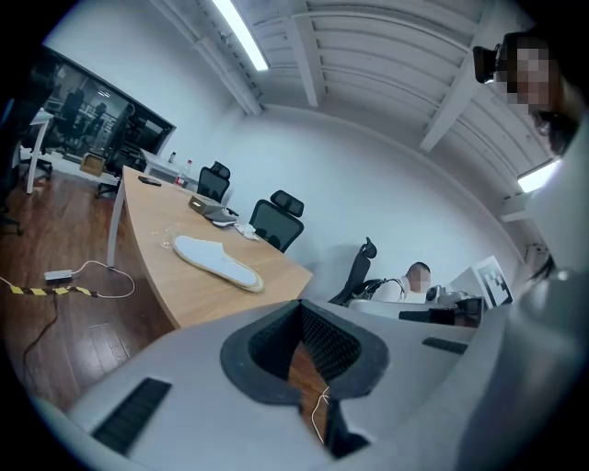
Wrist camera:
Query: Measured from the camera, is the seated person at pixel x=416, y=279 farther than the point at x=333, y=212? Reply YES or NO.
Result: NO
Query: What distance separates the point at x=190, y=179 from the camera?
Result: 178 cm
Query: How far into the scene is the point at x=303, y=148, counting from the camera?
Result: 188 cm
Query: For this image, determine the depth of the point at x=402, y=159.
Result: 149 cm
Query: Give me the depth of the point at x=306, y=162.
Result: 185 cm
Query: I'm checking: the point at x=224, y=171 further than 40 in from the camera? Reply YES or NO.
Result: YES
